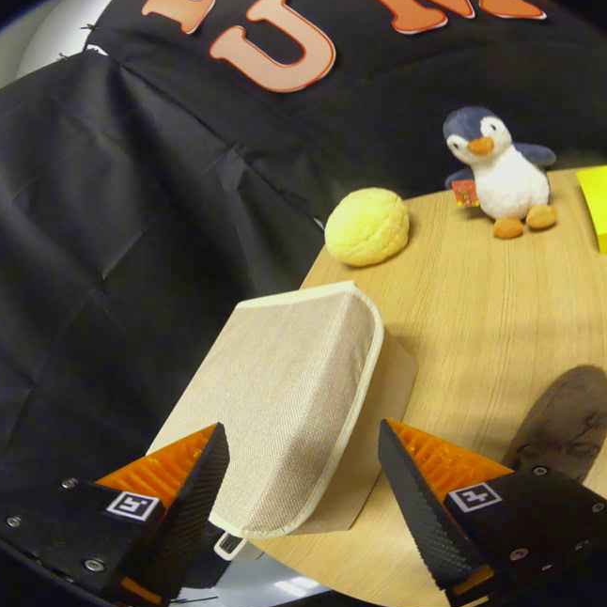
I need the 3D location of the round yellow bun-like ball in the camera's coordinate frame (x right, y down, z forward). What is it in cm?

(11.7, -16.1, 50.4)

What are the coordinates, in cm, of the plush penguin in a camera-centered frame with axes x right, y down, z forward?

(31.0, -20.6, 34.2)

